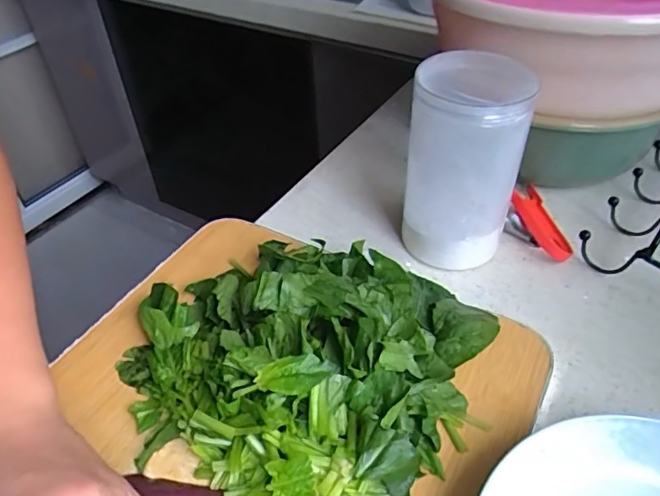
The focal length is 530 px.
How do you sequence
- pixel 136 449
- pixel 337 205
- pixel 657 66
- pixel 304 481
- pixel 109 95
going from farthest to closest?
pixel 109 95 > pixel 337 205 > pixel 657 66 > pixel 136 449 > pixel 304 481

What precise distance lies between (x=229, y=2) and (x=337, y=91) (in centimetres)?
27.9

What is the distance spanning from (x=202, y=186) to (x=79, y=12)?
1.746 ft

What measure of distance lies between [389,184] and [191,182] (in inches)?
45.58

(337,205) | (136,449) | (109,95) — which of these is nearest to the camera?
(136,449)

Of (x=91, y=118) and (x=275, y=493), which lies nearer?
(x=275, y=493)

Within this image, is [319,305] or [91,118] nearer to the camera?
[319,305]

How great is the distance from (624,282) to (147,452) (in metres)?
0.372

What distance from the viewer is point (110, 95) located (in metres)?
1.494

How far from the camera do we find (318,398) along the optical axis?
300mm

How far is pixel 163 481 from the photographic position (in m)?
0.303

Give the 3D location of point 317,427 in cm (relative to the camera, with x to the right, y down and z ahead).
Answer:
(-0.7, 9.8, 29.3)

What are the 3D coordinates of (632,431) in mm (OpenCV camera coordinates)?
(170, 103, 299)

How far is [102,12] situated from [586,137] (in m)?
1.228

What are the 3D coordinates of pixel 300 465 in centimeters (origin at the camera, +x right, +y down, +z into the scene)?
(-1.6, 11.4, 28.2)

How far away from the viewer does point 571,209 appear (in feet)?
1.626

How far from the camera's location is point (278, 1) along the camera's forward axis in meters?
1.001

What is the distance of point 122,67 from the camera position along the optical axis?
140.4 centimetres

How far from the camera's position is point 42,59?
1503 mm

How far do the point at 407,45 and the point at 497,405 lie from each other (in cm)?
70.2

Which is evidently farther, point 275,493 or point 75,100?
point 75,100

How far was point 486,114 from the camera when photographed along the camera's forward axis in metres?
0.341

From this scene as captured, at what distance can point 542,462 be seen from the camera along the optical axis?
0.289 metres
